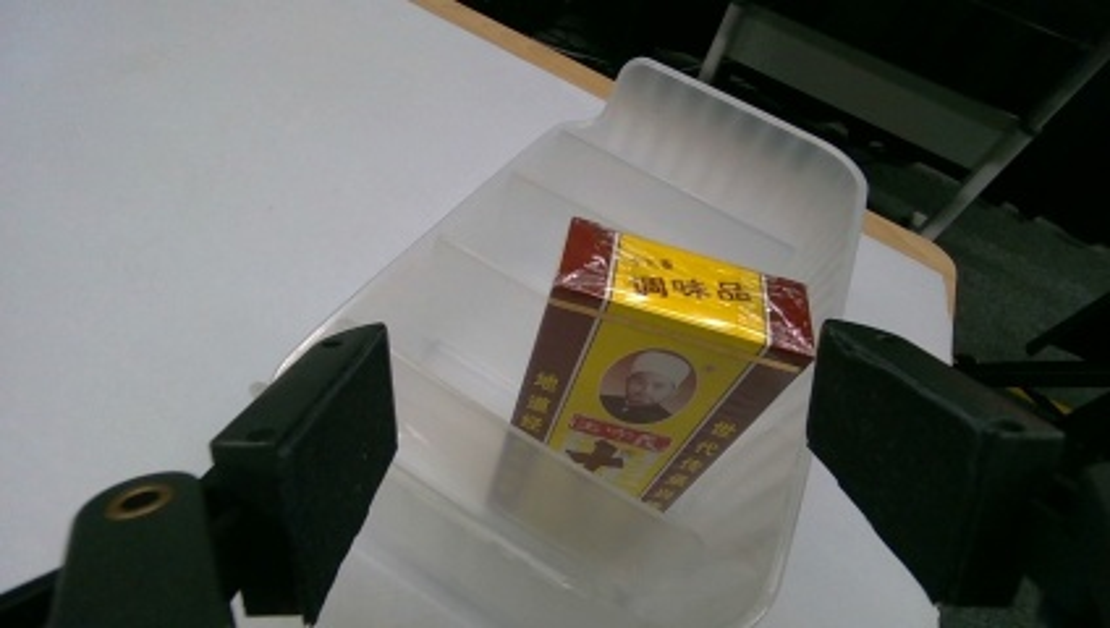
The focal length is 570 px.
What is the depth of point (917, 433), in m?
0.072
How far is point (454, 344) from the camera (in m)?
0.250
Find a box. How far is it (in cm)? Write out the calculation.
Pixel: (671, 349)
Endpoints: (539, 339), (764, 406)
Apparent size = √((764 − 539)² + (406 − 339)²) = 235 px
Real size ≈ 5.8 cm
Depth = focal length × real size ÷ apparent size = 570 × 5.8 ÷ 235 = 14.1 cm
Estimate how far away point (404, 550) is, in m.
0.184
